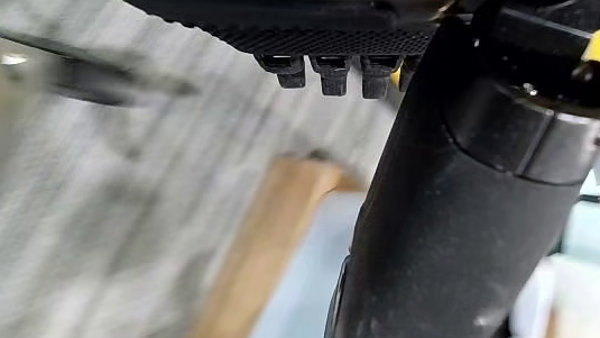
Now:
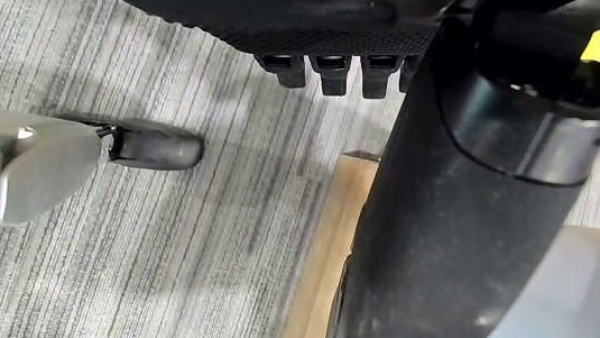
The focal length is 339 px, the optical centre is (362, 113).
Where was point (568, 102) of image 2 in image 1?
on the gripper
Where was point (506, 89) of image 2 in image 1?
on the gripper
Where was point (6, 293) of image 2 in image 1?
out of view
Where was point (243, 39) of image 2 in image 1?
on the gripper
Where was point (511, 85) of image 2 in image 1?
on the gripper
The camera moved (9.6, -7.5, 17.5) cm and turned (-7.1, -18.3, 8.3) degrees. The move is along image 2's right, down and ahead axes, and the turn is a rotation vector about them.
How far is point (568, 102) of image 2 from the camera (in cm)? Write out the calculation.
Same point in image 1: it moves with the camera, so can't triangulate
Depth: about 5.9 cm
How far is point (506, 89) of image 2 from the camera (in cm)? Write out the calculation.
Same point in image 1: it moves with the camera, so can't triangulate
Depth: about 5.9 cm
